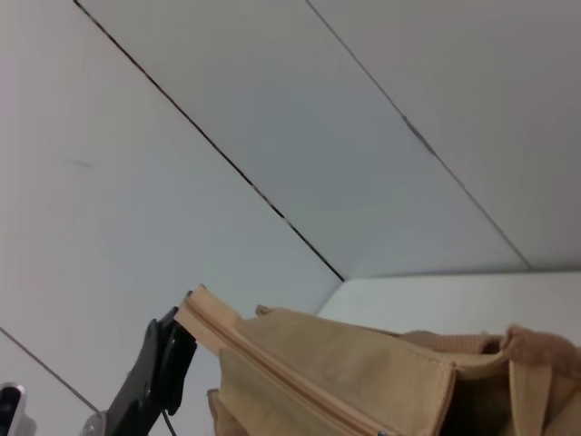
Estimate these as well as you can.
Not the pixel distance, the real one: how far is pixel [103, 204] from pixel [266, 45]? Answer in millimeters. Digits only.
368

Please report the distance between the lens and pixel [279, 235]. Answer in millimeters. Digits only.
920

What's the camera's distance to pixel [266, 45]? Answer in millimeters. Digits only.
606

pixel [559, 305] further than 800 mm from cam
Answer yes or no.
no

Using depth, how far is pixel [37, 305] from pixel [147, 245]? Answer in millimeters. Digits only.
168

What distance is pixel [147, 245] from the camera at? Answer in millimeters. Digits only.
834

How far do you reckon pixel [408, 251] is from pixel [559, 305]? Answer in millimeters. Digits only.
241

Under 400 mm from the camera, pixel [103, 204]? Answer yes or no.
no

